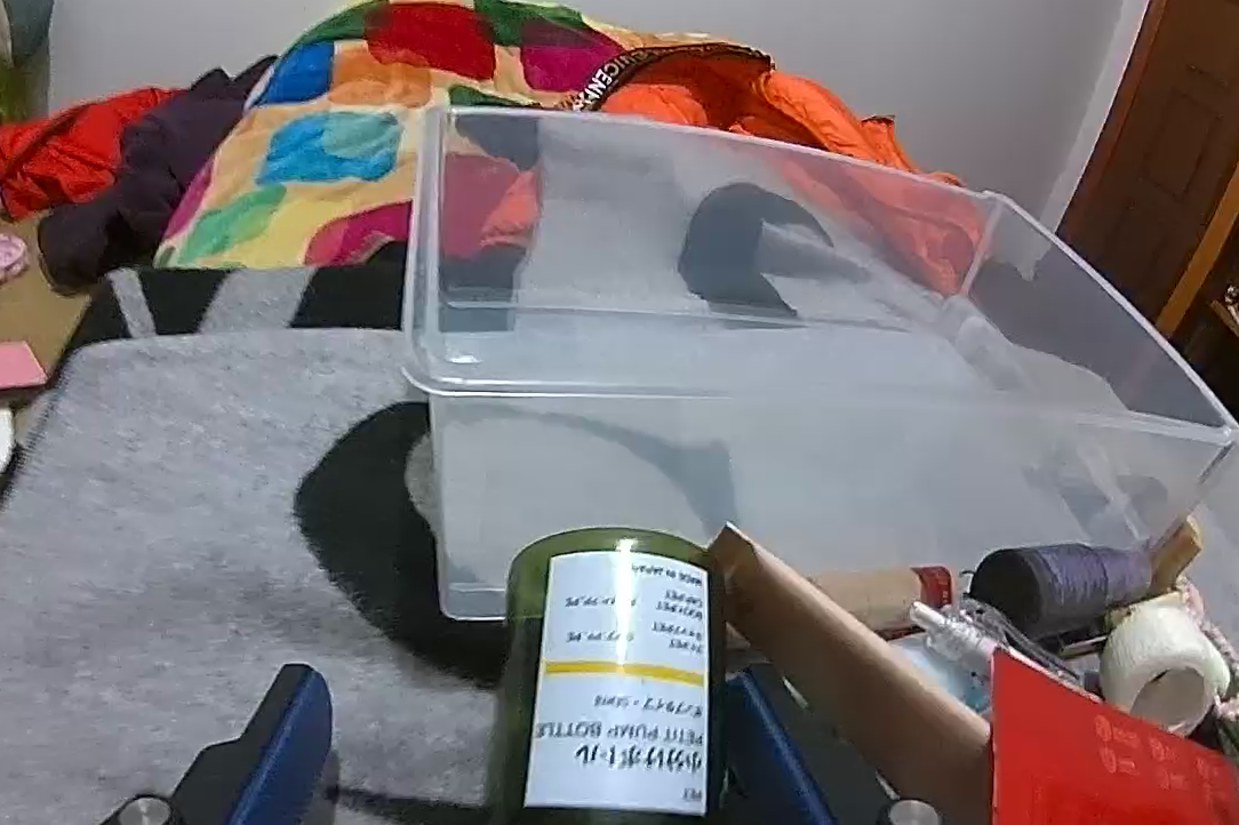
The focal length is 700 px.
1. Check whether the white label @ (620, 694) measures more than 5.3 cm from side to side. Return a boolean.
False
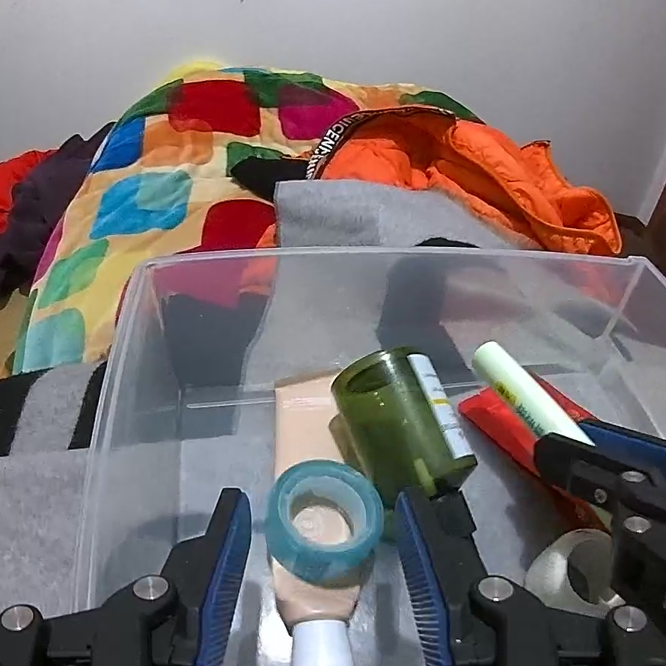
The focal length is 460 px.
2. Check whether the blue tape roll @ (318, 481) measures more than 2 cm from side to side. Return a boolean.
True
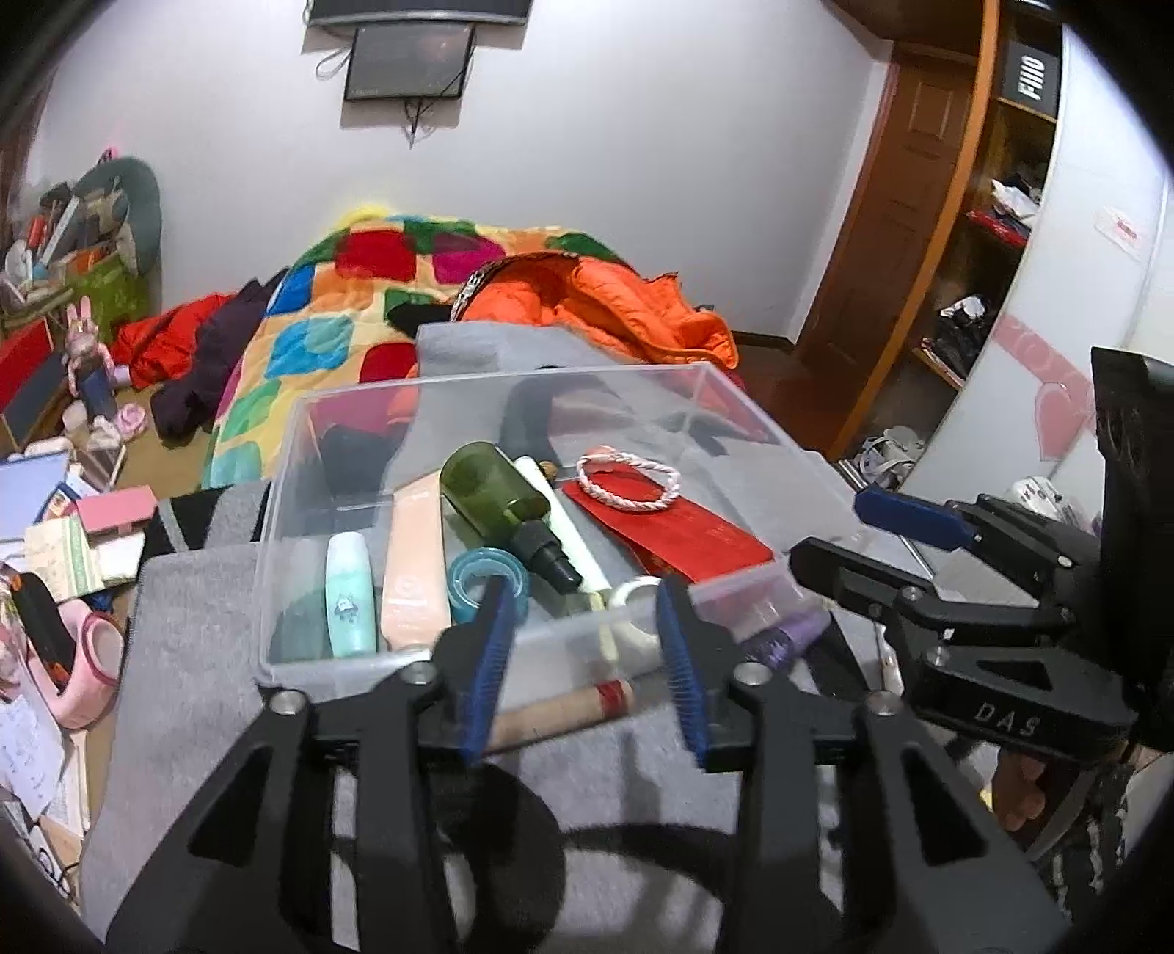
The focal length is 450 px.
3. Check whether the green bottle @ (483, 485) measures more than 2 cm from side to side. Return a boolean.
True
